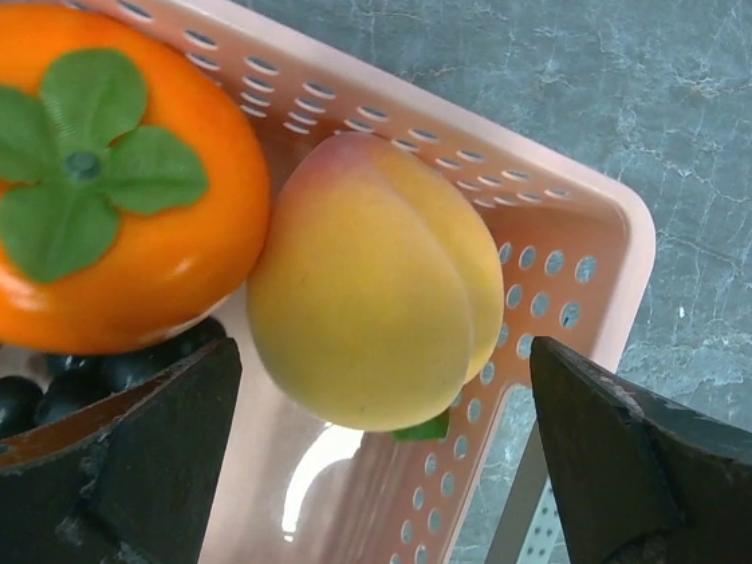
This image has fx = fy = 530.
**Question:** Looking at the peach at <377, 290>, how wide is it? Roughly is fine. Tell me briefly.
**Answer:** My estimate is 7 centimeters.

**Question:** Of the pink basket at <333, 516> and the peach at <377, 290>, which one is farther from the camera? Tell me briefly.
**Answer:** The pink basket is further away.

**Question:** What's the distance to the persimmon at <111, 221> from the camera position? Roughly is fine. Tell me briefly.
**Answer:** 11 centimeters.

